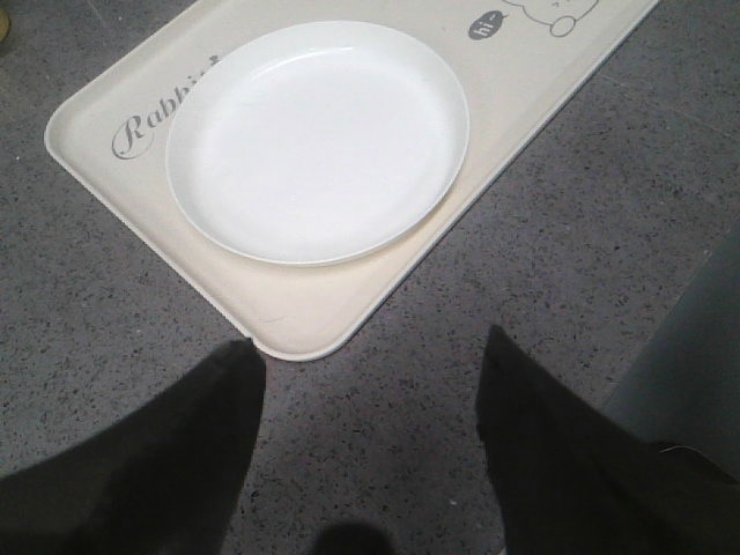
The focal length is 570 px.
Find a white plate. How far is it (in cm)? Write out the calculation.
Location: (319, 141)
Endpoints: (169, 180), (466, 106)
Apparent span = sqrt((466 - 169)**2 + (180 - 106)**2) = 306 px
Actual span ~ 18.4 cm
Distance from the camera = focal length * actual span / apparent span = 570 * 18.4 / 306 = 34.3 cm
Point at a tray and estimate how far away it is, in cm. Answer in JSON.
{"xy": [520, 54], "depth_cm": 37.8}
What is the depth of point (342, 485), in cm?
26.6
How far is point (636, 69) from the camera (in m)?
0.362
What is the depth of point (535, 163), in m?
0.339
